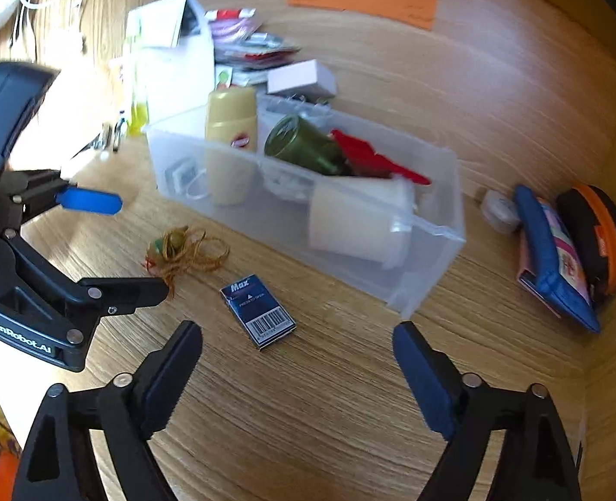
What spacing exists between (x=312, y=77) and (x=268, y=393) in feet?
1.073

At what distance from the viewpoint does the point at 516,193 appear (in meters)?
0.287

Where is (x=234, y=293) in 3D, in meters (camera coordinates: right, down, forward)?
(-0.046, 0.027, 0.163)

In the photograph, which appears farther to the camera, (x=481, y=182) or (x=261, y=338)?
(x=481, y=182)

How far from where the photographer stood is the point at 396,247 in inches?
5.85

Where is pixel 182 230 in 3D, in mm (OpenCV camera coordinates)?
(-101, -16, 198)

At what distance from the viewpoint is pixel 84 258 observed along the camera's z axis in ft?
0.537

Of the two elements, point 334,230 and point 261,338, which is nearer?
point 261,338

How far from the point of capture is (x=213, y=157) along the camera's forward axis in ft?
0.552

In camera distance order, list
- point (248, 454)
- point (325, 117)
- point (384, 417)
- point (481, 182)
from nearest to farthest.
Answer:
point (248, 454), point (384, 417), point (325, 117), point (481, 182)

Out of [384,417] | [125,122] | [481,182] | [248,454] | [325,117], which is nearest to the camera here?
[248,454]

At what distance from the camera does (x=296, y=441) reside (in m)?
0.111

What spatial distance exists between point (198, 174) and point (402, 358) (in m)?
0.183

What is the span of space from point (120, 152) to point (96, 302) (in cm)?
32.3

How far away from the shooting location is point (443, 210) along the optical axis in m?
0.181

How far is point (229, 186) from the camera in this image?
18.1 centimetres

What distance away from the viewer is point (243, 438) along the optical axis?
0.107 metres

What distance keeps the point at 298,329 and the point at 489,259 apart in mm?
226

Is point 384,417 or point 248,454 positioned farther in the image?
point 384,417

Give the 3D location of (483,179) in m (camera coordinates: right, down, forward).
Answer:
(0.256, -0.103, 0.317)

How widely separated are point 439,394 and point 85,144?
1.613 ft

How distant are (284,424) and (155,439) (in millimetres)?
70

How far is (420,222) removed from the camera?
130 millimetres
